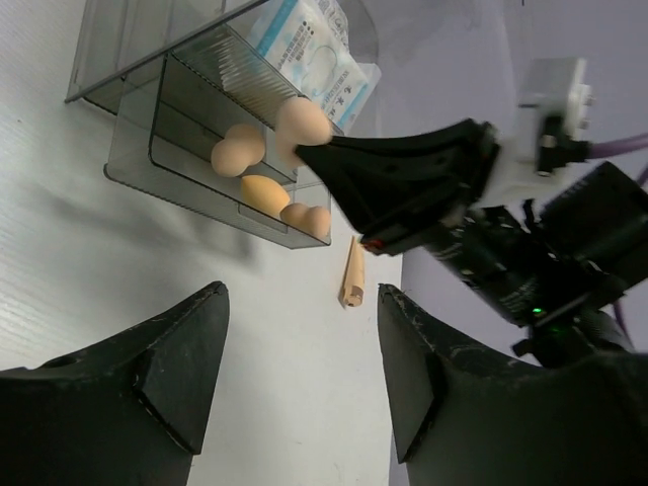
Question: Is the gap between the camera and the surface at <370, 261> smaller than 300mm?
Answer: nope

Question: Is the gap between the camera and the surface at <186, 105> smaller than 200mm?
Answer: nope

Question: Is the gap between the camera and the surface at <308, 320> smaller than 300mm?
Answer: nope

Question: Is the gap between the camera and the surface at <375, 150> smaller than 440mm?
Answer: yep

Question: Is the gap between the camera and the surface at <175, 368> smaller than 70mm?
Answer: nope

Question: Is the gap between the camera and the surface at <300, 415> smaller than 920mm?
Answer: yep

